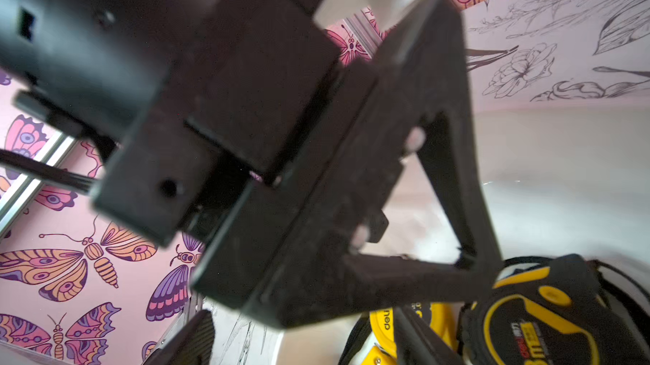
fingertips → the black tape measure (centimeters): 11.6
